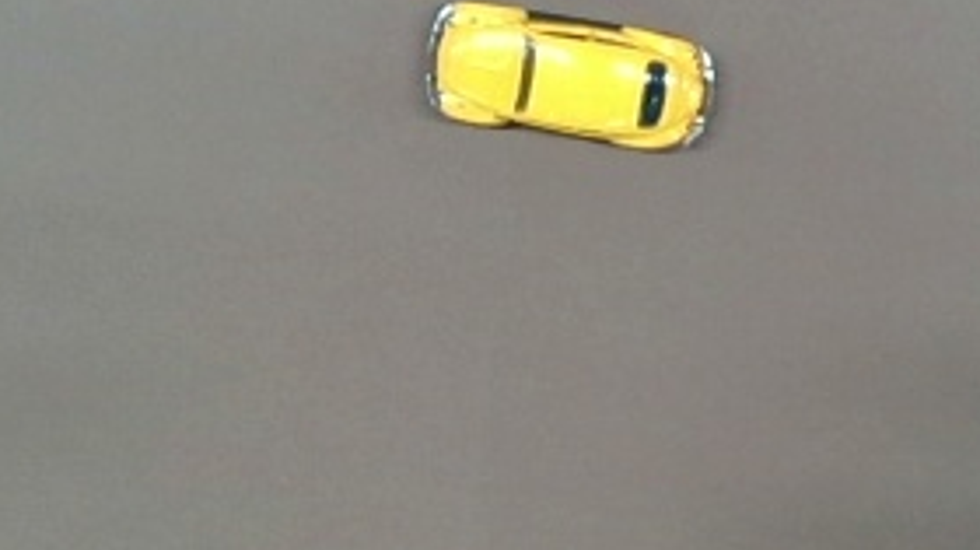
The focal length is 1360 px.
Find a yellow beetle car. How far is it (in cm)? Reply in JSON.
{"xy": [603, 82], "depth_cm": 51.9}
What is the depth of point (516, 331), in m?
0.574
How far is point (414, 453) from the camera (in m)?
0.584
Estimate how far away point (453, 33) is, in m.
0.529
